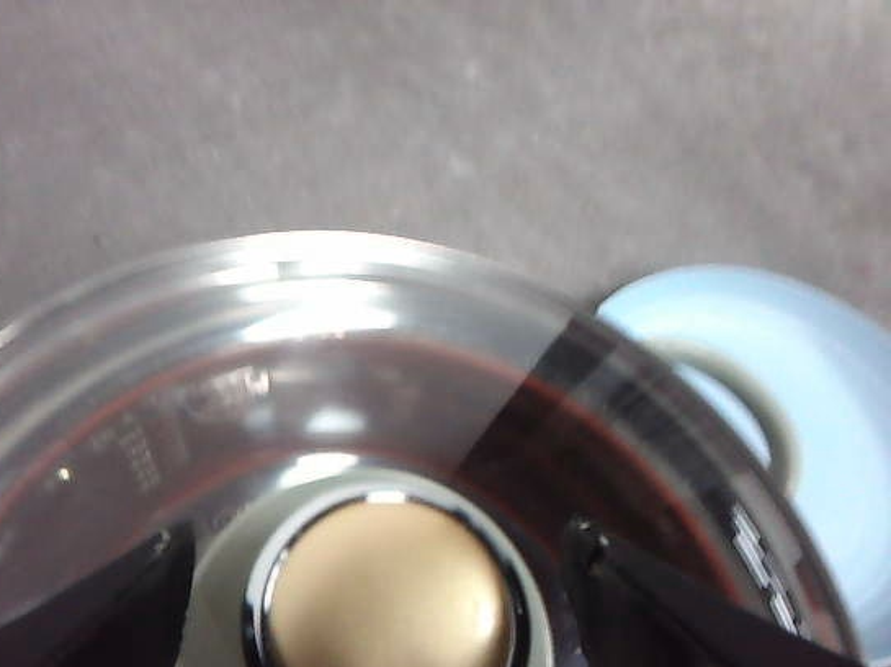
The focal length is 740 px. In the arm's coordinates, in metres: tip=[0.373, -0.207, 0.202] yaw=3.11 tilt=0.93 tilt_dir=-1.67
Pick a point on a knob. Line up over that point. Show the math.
Knob: pixel (393, 630)
Going straight down, the gripper lands at: (379, 543)
Error right in the picture: about 0.002 m
Error up in the picture: about -0.016 m
Picture right, in the arm's axes = (cos(yaw), sin(yaw)) = (cos(3.11), sin(3.11)) = (-1.000, 0.032)
Picture up, in the arm's axes = (-sin(yaw), cos(yaw)) = (-0.032, -1.000)
Move = error right * picture right + error up * picture up = 0.002 * (-1.000, 0.032) + (-0.016) * (-0.032, -1.000) = (-0.001, 0.016) m
Goal = tip + move = (0.373, -0.207) + (-0.001, 0.016) = (0.372, -0.191) m
Length of the move = sqrt((-0.001)^2 + 0.016^2) = 0.016 m
Lined up before moving (within 0.02 m)? 0.016 < 0.02, so yes
